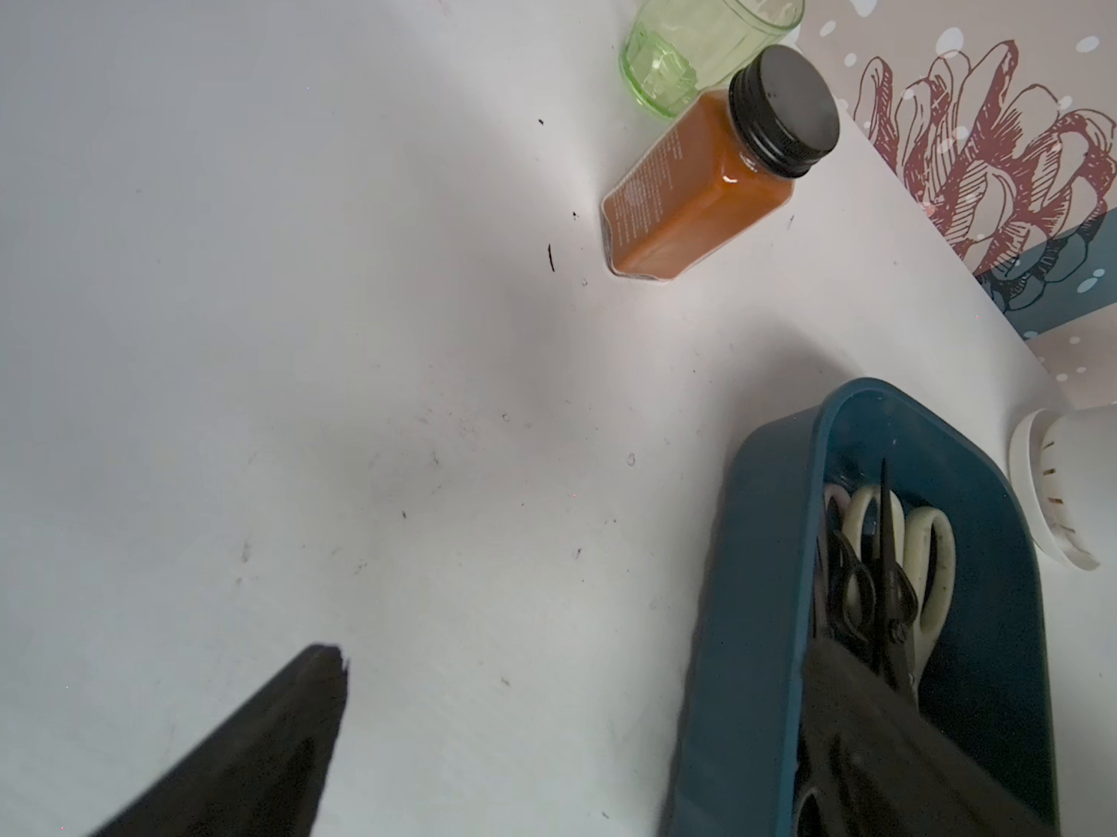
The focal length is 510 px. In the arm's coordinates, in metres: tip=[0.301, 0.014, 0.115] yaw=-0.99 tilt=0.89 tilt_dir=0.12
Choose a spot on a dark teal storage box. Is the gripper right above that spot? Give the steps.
Dark teal storage box: pixel (985, 679)
Where the gripper would land: (436, 606)
Offset right in the image ≈ 0.263 m
Offset up in the image ≈ -0.041 m
Image right, in the arm's axes = (cos(yaw), sin(yaw)) = (cos(-0.99), sin(-0.99)) = (0.549, -0.836)
Image up, in the arm's axes = (-sin(yaw), cos(yaw)) = (0.836, 0.549)
Move = offset right · image right + offset up · image up = 0.263 · (0.549, -0.836) + (-0.041) · (0.836, 0.549) = (0.110, -0.242) m
Goal = tip + move = (0.301, 0.014) + (0.110, -0.242) = (0.411, -0.228) m
Length of the move = √(0.110² + (-0.242)²) = 0.266 m
Lined up (within 0.02 m)? 0.266 ≥ 0.02, so no
